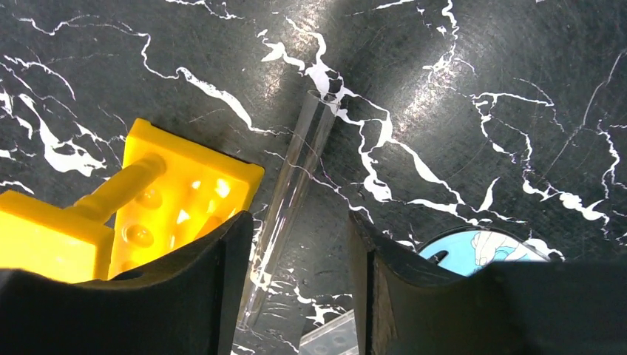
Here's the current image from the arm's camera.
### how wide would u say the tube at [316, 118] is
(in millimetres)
19

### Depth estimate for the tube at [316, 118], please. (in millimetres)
176

